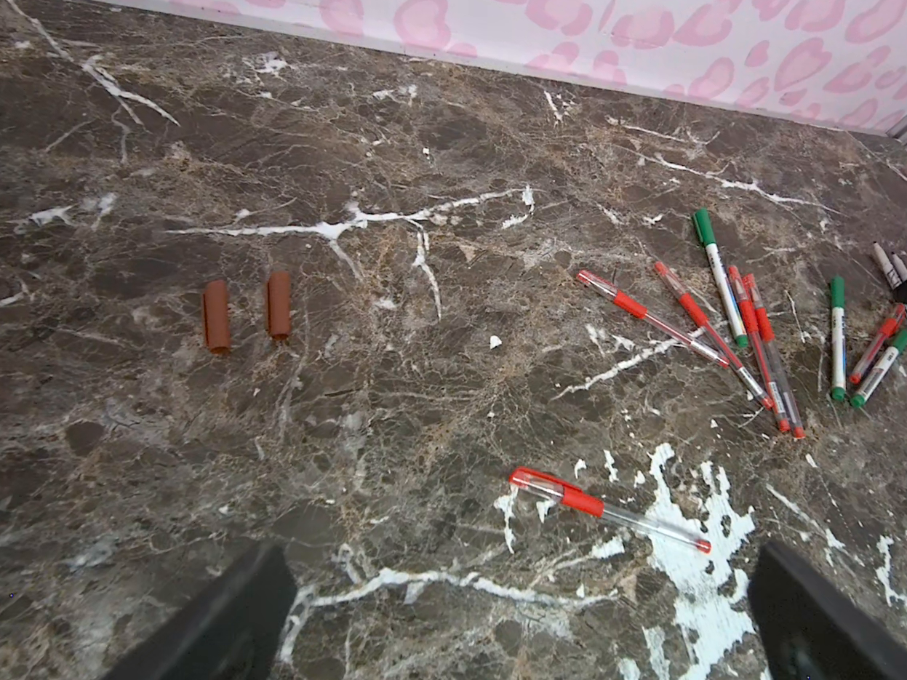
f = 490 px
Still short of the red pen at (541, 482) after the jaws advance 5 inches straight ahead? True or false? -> True.
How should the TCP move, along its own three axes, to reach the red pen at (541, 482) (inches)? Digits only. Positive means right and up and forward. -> (0.8, -6.3, 6.7)
